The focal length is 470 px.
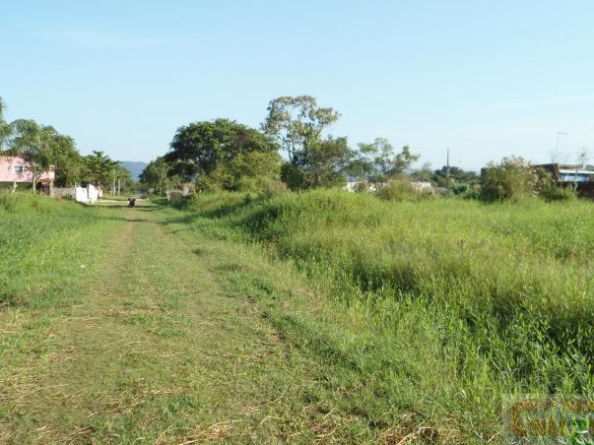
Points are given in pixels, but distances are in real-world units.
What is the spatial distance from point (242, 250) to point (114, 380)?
24.2ft

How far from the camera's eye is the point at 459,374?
386 centimetres

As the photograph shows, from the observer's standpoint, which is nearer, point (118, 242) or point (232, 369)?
point (232, 369)

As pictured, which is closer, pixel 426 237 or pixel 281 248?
pixel 426 237

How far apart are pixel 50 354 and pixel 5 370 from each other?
1.46 feet

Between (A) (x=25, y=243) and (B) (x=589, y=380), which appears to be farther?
(A) (x=25, y=243)

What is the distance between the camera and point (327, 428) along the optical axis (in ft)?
10.1

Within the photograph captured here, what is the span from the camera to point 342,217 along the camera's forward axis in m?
13.1

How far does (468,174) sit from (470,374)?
66.1 meters

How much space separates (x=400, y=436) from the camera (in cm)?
298

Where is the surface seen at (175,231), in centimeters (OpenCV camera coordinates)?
(-436, 33, 1689)

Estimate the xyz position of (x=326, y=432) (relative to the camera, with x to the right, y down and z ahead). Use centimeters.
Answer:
(19, 136, 304)

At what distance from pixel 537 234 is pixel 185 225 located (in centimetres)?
1394

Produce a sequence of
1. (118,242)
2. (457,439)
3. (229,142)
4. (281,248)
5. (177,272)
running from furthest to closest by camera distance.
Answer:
(229,142)
(118,242)
(281,248)
(177,272)
(457,439)

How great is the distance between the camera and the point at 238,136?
4655cm

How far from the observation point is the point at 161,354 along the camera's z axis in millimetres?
4371

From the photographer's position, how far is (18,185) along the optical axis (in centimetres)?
4630

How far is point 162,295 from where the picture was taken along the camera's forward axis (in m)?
6.61

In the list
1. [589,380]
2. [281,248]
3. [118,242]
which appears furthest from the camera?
[118,242]

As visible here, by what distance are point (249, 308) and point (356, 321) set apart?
1.47 metres

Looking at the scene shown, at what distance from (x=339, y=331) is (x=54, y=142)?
145 feet

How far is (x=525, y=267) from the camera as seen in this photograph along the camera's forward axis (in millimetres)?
5767

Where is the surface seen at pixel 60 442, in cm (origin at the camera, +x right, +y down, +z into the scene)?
(-147, 137, 294)
